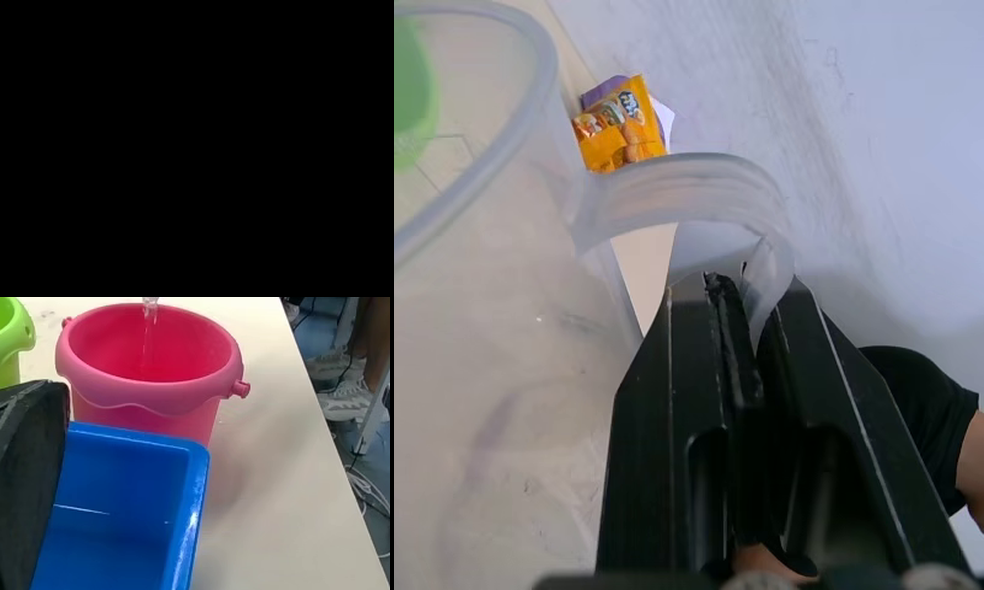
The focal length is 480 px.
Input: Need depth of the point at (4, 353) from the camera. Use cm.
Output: 28
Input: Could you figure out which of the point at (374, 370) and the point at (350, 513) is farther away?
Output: point at (374, 370)
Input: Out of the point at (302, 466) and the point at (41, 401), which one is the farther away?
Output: point at (302, 466)
